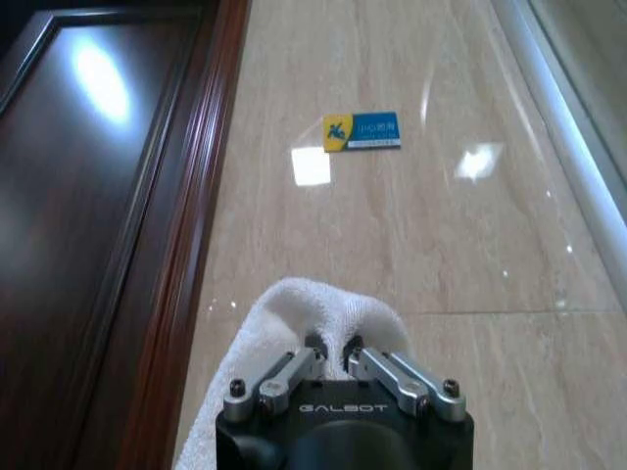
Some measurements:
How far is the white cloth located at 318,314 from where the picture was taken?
21.0 centimeters
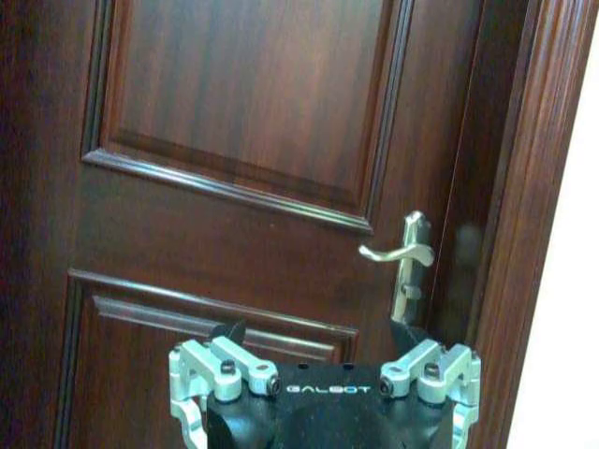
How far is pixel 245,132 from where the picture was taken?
46.7 centimeters
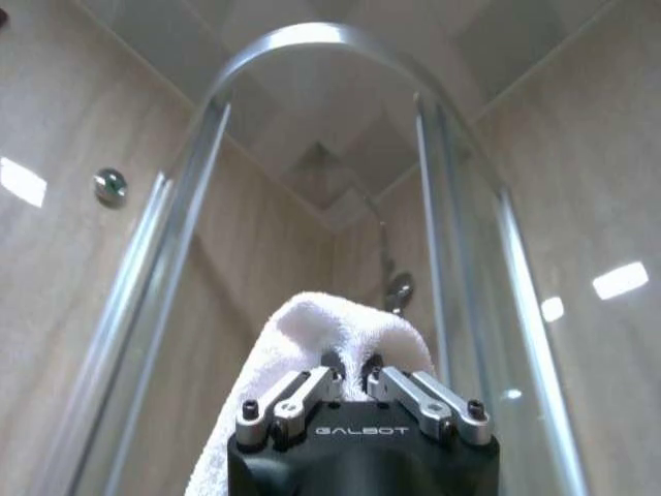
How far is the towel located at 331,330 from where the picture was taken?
22.6 centimeters
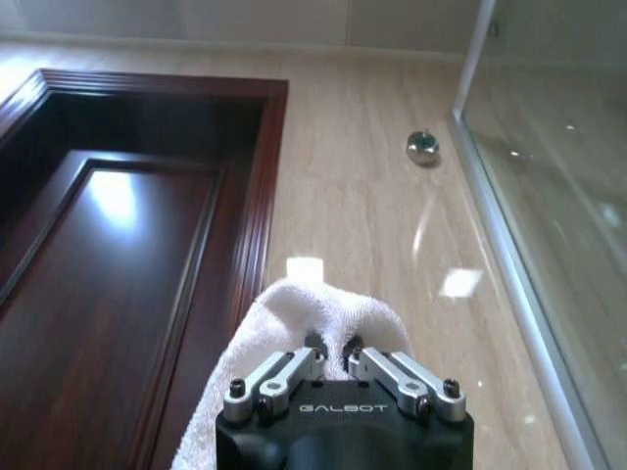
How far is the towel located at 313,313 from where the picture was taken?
22.4 centimeters
